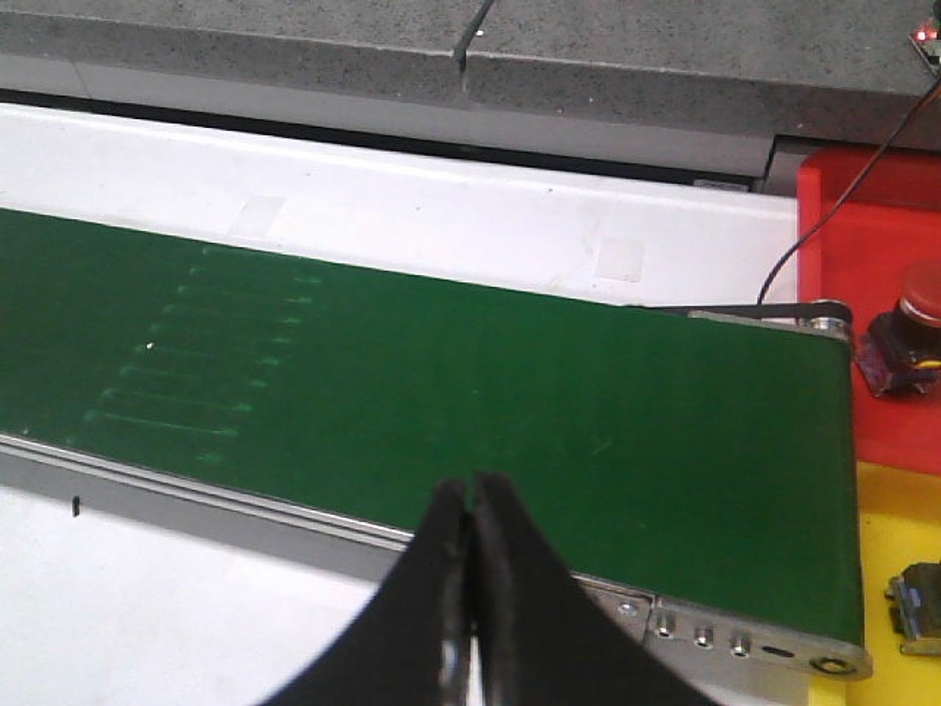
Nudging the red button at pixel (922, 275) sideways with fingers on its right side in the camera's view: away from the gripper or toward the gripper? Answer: toward the gripper
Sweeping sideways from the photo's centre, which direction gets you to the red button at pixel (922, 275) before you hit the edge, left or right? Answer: right
